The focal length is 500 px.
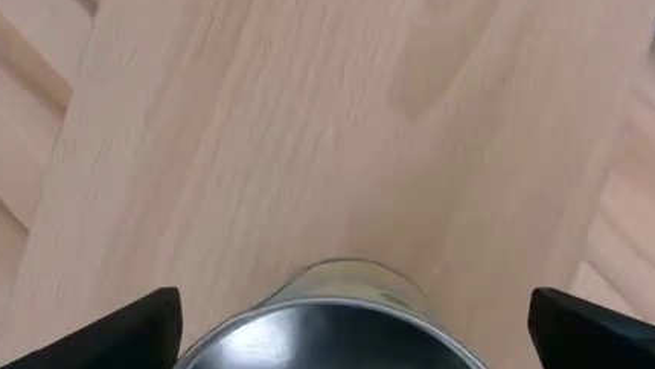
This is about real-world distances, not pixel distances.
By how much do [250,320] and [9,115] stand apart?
0.346 metres

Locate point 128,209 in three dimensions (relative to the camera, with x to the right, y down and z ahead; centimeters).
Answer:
(-7.8, 1.0, 19.2)

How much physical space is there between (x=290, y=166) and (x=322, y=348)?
0.113 metres

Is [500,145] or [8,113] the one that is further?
[8,113]

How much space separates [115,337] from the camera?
0.248 feet

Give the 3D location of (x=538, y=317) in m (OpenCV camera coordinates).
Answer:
(0.045, 0.029, 0.105)

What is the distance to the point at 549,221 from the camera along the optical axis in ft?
0.593

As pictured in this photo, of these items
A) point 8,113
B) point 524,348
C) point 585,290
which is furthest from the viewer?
point 8,113

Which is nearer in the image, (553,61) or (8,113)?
(553,61)

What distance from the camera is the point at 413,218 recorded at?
0.184 m

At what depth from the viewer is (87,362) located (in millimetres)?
67

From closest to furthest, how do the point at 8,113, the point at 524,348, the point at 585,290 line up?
1. the point at 524,348
2. the point at 585,290
3. the point at 8,113

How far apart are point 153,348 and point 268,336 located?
0.023 m

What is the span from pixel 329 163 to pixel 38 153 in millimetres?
255

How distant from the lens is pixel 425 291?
18.0 cm

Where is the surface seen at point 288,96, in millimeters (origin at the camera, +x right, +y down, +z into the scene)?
(-15, -33, 192)

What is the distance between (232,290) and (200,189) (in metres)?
0.041

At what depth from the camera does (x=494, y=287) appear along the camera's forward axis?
17.9 cm

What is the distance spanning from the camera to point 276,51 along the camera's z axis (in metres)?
0.194

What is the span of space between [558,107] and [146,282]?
0.169 meters

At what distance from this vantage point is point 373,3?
19.4 cm

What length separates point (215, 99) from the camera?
0.638 ft

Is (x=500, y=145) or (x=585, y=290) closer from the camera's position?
(x=500, y=145)
